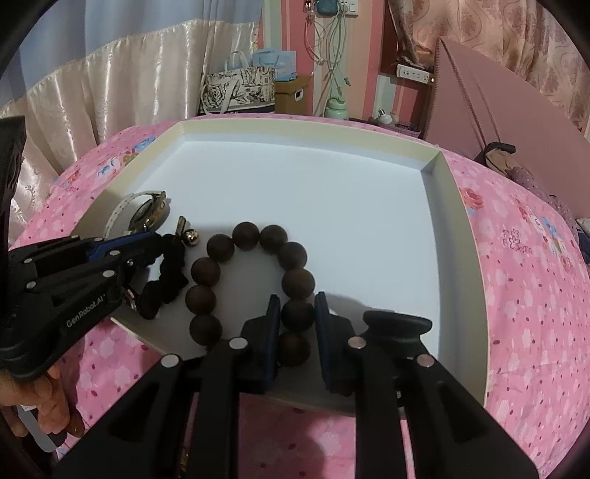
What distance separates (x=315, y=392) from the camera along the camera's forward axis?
10.4cm

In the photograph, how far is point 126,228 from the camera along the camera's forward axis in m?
0.18

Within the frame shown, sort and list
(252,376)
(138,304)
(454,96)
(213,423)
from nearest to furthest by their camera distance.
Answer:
1. (213,423)
2. (252,376)
3. (138,304)
4. (454,96)

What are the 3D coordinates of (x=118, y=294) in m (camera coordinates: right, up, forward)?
(-0.099, -0.029, 0.098)

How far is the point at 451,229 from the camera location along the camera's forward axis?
0.529 feet

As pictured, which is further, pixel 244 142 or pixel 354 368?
pixel 244 142

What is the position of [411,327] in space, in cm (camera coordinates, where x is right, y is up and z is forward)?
(4.8, -3.4, 8.0)

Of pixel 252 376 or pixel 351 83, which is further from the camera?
pixel 351 83

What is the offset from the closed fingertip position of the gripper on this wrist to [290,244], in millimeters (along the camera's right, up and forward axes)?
(-4, 36, 14)

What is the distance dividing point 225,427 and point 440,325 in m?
0.14

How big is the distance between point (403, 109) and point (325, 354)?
44.84 inches

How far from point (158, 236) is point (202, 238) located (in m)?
0.04

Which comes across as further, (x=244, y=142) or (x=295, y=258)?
(x=244, y=142)

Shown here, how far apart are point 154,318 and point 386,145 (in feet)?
0.89

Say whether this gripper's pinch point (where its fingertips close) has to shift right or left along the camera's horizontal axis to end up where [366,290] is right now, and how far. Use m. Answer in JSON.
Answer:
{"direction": "right", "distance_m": 0.047}

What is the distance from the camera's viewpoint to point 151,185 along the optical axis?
0.717 feet

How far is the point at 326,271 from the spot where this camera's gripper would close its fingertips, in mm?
37

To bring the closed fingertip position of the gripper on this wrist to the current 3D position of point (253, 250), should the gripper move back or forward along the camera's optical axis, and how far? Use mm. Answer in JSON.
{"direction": "forward", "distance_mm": 32}

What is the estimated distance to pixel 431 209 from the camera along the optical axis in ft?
0.60

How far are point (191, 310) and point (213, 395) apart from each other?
0.262 feet

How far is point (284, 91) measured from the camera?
2.439ft

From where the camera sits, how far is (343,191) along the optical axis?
7.85 inches

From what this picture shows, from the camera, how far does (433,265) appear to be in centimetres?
15.2

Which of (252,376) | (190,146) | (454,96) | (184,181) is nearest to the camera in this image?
(252,376)

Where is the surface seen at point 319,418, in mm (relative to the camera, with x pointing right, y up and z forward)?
(14, -98, 98)

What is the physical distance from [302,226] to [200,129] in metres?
0.20

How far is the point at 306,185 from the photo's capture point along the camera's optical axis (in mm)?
206
